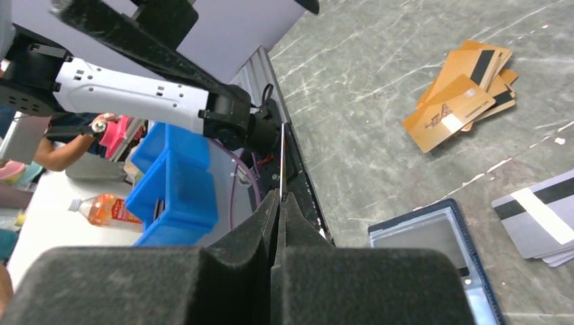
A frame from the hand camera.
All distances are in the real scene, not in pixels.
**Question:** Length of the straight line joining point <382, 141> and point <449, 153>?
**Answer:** 8.7cm

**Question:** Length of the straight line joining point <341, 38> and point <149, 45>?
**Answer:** 40.5cm

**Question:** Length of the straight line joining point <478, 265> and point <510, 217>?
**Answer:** 5.1cm

